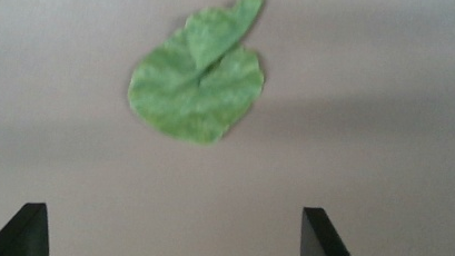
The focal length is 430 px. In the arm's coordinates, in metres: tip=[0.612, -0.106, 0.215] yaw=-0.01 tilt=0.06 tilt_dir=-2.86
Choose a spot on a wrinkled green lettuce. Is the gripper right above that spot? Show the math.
Wrinkled green lettuce: pixel (200, 81)
Spot straight below the gripper: (205, 109)
Offset right in the image ≈ -0.003 m
Offset up in the image ≈ 0.025 m
Image right, in the arm's axes = (cos(yaw), sin(yaw)) = (cos(-0.01), sin(-0.01)) = (1.000, -0.010)
Image up, in the arm's axes = (-sin(yaw), cos(yaw)) = (0.010, 1.000)
Move = offset right · image right + offset up · image up = -0.003 · (1.000, -0.010) + 0.025 · (0.010, 1.000) = (-0.003, 0.025) m
New position = tip + move = (0.612, -0.106) + (-0.003, 0.025) = (0.609, -0.081) m
Length of the move = √((-0.003)² + 0.025²) = 0.025 m
Lined up (within 0.02 m)? 0.025 ≥ 0.02, so no
